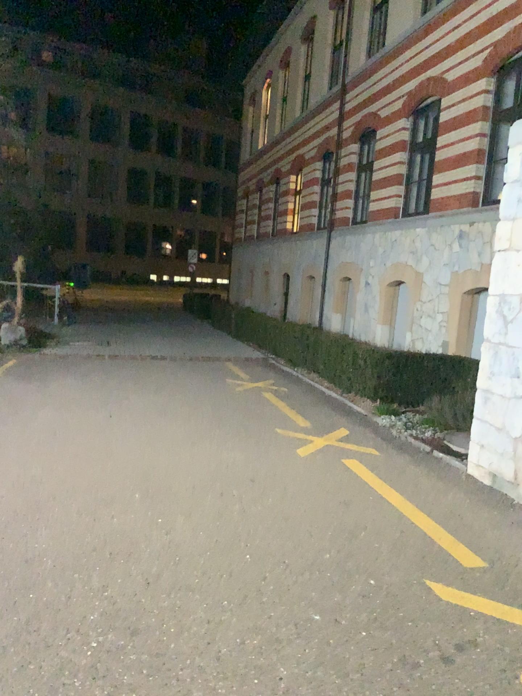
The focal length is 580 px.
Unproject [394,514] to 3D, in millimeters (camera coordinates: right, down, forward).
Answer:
(949, 1227, 4094)

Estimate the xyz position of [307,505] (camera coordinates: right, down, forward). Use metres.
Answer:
(0.34, 1.19, 4.18)

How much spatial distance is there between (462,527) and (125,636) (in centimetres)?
239

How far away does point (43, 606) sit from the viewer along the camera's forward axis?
8.95 ft

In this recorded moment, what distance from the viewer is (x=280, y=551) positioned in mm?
3408

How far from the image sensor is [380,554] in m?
3.43

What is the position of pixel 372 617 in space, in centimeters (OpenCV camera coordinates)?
(54, 132, 277)

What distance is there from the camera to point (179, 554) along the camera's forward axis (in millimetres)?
3312

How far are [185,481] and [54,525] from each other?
1161 mm

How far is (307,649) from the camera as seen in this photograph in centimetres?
252

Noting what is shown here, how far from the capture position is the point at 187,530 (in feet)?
12.0

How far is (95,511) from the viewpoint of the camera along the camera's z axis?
12.6 feet

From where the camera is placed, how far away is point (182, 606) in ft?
9.18

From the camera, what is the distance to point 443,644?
2584 mm
